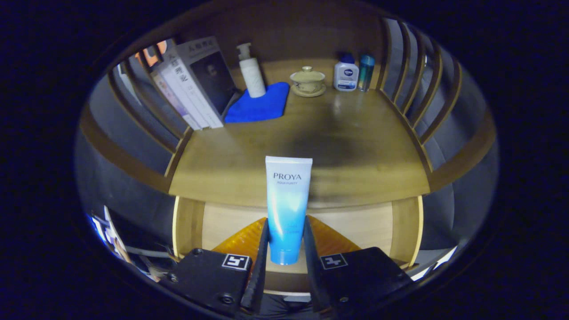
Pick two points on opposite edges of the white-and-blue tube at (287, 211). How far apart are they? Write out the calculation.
Physical size ≈ 3.4 cm
Endpoints: (267, 210), (306, 212)
Size in the image = √((306 − 267)² + (212 − 210)²) = 39 px
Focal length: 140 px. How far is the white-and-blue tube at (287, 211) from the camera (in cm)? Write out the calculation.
Depth = focal length × physical size / size in the image = 140 × 3.4 / 39 = 12.2 cm
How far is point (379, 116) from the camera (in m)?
0.258
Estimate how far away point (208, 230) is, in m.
0.278
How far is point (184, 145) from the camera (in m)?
0.280
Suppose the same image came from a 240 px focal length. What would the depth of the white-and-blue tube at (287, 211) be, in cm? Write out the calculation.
Depth = focal length × physical size / size in the image = 240 × 3.4 / 39 = 20.9 cm
